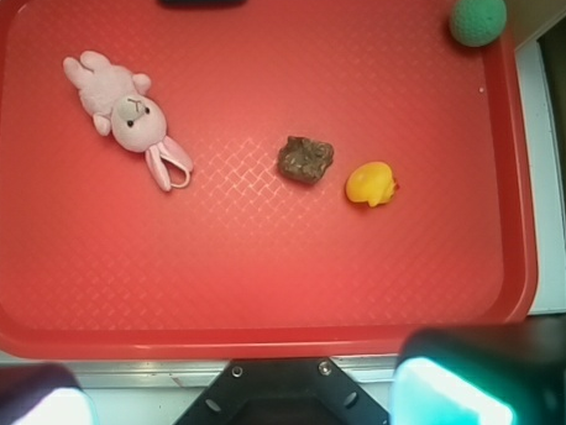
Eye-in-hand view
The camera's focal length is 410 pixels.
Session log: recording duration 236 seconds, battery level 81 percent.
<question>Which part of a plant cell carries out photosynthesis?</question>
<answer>The chloroplast</answer>
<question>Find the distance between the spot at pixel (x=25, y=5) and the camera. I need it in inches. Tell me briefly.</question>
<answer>Measured from the camera, the spot at pixel (x=25, y=5) is 11.9 inches away.</answer>
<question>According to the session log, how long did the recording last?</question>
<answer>The recording lasted 236 seconds.</answer>
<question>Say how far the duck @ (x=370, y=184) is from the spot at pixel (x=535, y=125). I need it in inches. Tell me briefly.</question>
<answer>Measured point to point, the duck @ (x=370, y=184) and the spot at pixel (x=535, y=125) are 6.2 inches apart.</answer>
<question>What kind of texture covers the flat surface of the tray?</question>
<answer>A fine raised crosshatch pattern</answer>
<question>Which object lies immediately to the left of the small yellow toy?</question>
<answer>A brown, lumpy, rock-like object lies just to its left.</answer>
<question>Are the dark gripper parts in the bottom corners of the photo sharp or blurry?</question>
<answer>They are blurry and out of focus.</answer>
